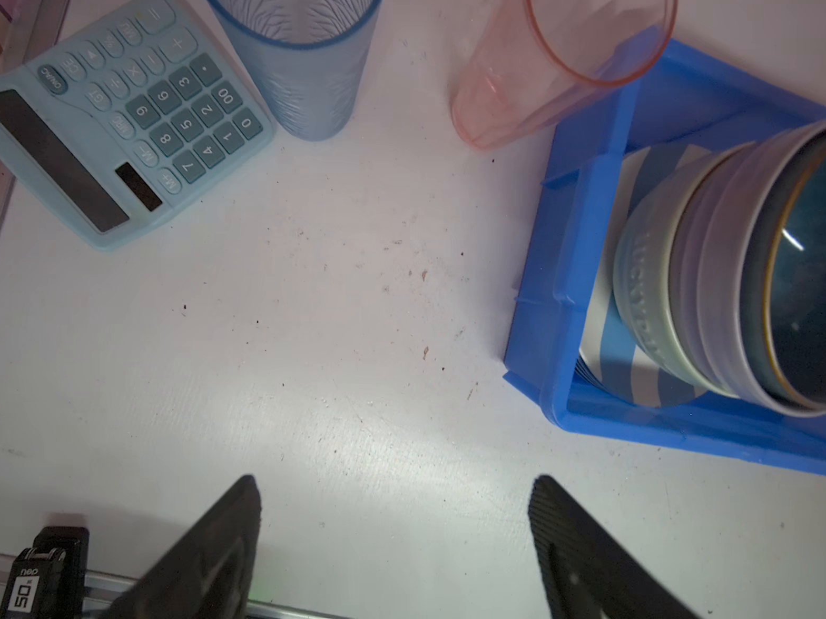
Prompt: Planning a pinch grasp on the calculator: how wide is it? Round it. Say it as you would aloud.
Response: Fifteen centimetres.

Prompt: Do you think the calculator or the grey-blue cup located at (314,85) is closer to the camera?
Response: The grey-blue cup.

